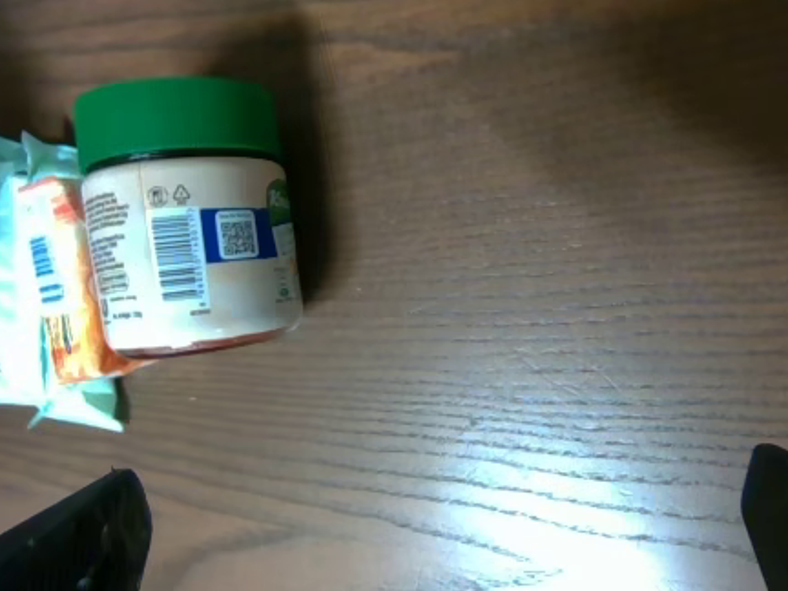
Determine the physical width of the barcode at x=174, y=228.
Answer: 1.3 cm
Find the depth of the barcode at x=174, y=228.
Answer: 17.7 cm
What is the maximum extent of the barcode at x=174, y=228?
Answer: 2.6 cm
